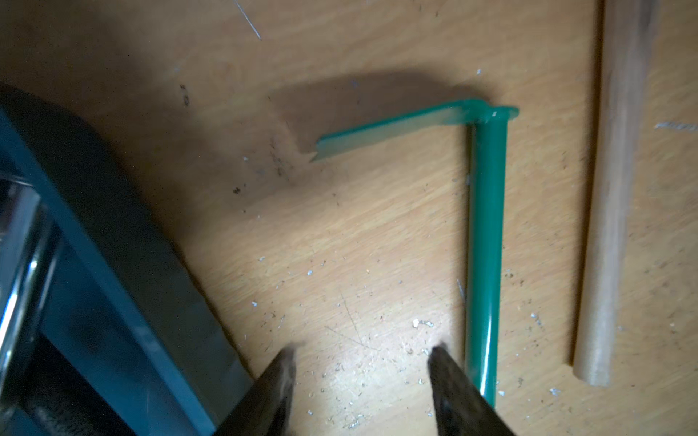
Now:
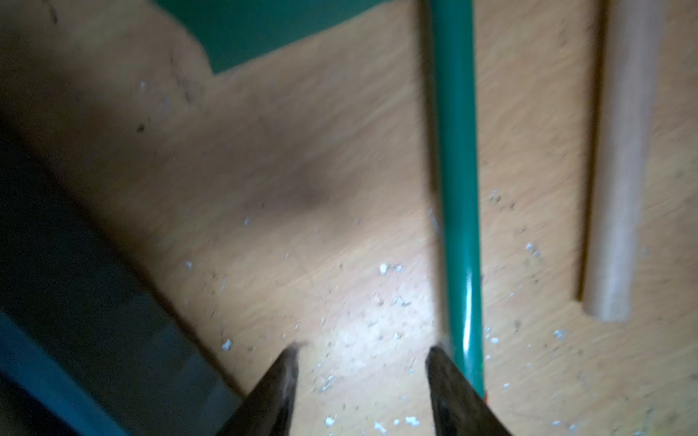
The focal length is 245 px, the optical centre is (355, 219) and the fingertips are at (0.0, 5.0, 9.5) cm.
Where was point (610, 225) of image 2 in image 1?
[596, 307]
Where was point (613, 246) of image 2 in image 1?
[598, 325]
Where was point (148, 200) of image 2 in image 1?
[231, 247]
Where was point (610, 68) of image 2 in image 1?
[597, 192]
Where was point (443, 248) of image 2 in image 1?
[467, 309]
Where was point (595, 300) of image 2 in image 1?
[583, 366]
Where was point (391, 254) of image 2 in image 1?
[423, 311]
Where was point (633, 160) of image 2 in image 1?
[613, 262]
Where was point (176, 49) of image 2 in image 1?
[276, 136]
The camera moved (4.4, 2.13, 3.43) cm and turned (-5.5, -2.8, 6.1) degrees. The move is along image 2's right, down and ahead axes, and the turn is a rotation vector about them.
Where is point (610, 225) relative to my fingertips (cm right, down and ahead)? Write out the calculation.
In image 1: (596, 307)
Lens distortion: small, but non-square pixels can throw off triangulation
Estimated depth ≈ 14.3 cm
Right of the camera = (x - centre x) · depth / focal length = (610 - 355) · 14.3 / 245 = 14.9 cm
Down from the camera = (y - centre y) · depth / focal length = (225 - 219) · 14.3 / 245 = 0.4 cm
Offset = (right, down, depth) - fingertips = (14.9, 0.4, 14.3) - (0.0, 5.0, 9.5) = (14.9, -4.6, 4.8) cm
Between the fingers? no
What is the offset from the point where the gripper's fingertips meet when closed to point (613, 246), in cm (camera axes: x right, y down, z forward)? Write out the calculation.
In image 1: (598, 325)
Lens distortion: small, but non-square pixels can throw off triangulation
Estimated depth ≈ 14.4 cm
Right of the camera = (x - centre x) · depth / focal length = (613 - 355) · 14.4 / 245 = 15.2 cm
Down from the camera = (y - centre y) · depth / focal length = (246 - 219) · 14.4 / 245 = 1.6 cm
Offset = (right, down, depth) - fingertips = (15.2, 1.6, 14.4) - (0.0, 5.0, 9.5) = (15.2, -3.4, 4.9) cm
Between the fingers? no
